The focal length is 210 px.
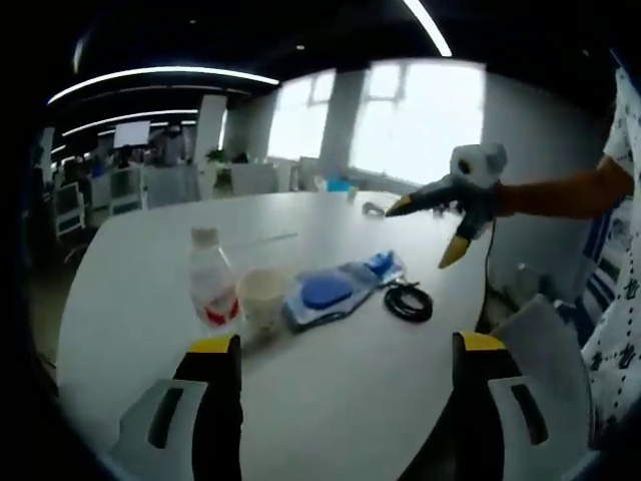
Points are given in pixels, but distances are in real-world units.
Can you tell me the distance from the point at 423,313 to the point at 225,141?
22.615ft

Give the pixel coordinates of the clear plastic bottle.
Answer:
[210, 291]

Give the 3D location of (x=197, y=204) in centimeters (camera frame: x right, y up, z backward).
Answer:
(-66.9, 19.2, -82.2)

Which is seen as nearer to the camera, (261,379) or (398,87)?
(261,379)

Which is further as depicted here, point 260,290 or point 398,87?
point 398,87

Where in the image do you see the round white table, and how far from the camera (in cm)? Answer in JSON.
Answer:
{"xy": [331, 401], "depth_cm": 21.0}

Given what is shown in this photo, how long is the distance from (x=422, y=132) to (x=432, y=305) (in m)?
2.496

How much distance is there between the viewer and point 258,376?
222mm

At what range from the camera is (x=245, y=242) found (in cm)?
56.9

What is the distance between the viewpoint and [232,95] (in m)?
4.057

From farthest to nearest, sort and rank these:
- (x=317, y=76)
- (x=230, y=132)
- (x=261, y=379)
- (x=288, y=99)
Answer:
(x=230, y=132), (x=288, y=99), (x=317, y=76), (x=261, y=379)

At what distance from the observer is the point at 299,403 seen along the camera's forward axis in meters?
0.200

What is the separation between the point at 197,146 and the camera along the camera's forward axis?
13.070 feet

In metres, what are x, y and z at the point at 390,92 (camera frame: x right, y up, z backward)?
(0.677, 2.086, -2.297)

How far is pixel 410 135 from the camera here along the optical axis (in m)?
2.327

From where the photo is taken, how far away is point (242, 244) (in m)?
0.556

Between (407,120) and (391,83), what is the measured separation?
65.3cm

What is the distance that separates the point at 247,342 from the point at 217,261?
144 mm

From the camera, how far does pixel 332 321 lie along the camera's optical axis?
349 mm
